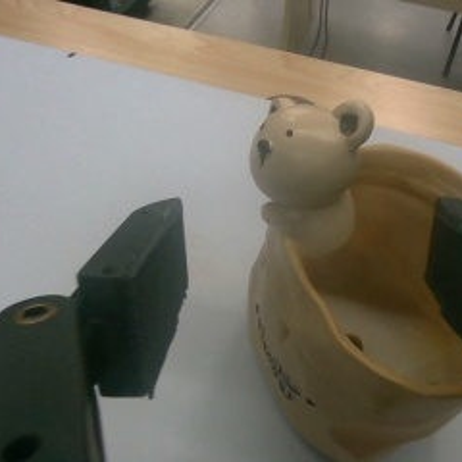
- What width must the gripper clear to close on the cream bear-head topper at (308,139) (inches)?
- Around 1.0 inches
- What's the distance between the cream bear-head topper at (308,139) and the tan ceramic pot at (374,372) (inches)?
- Around 2.0 inches
